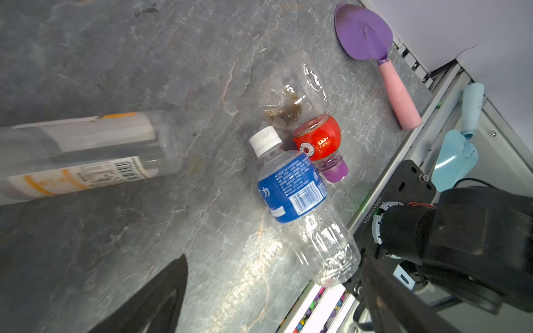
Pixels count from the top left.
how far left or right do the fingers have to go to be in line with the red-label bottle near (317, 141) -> 0.053 m right
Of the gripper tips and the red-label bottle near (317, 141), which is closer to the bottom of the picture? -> the gripper tips
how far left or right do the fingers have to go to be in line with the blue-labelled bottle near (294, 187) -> 0.024 m right
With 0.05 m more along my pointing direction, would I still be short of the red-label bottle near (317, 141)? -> yes
